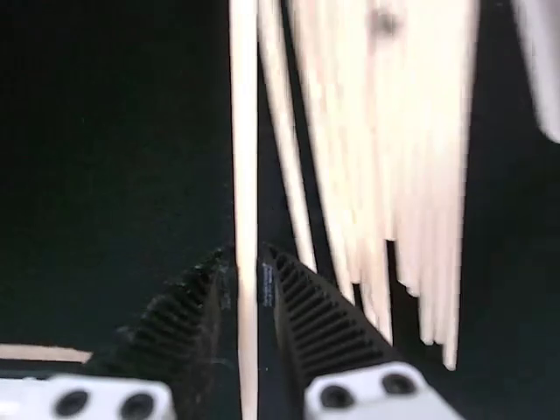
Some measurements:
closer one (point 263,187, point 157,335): Point 157,335
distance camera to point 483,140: 15.9 cm
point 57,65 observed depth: 13.6 cm
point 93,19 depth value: 13.2 cm
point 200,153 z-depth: 15.0 cm
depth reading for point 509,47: 14.8 cm
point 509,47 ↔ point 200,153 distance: 12.2 cm
